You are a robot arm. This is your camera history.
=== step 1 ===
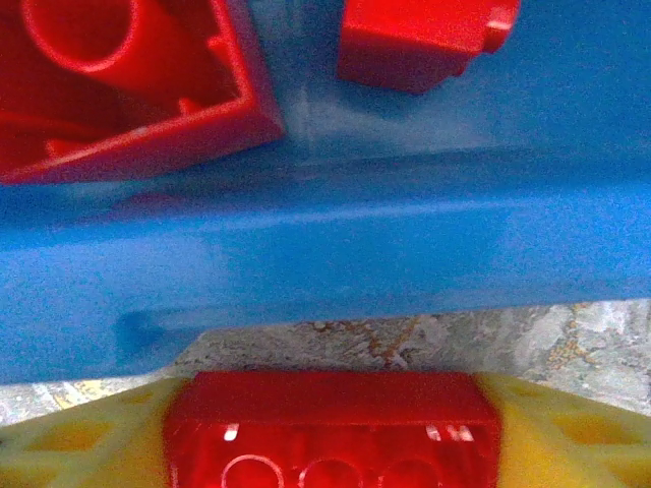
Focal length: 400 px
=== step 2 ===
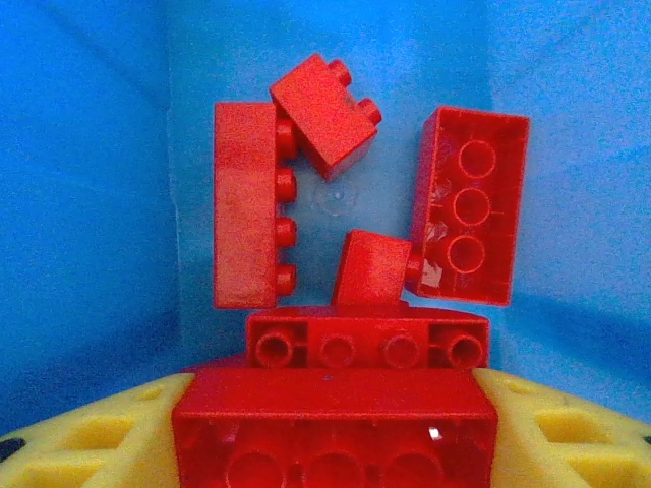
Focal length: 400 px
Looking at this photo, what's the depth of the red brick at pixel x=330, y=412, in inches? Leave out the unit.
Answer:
3.0
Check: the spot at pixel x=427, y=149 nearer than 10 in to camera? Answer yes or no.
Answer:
yes
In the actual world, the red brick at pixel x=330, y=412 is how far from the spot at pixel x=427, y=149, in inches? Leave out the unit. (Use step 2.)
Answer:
3.9
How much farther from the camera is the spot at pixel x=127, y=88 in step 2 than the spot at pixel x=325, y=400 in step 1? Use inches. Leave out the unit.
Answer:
1.6
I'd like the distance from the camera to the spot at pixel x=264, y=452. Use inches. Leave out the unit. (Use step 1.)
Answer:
2.9
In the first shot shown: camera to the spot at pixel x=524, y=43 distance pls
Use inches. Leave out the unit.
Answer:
3.2
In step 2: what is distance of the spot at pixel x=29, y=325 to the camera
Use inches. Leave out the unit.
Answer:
3.1
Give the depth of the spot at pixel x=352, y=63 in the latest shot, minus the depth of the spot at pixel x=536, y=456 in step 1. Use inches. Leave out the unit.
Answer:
3.5
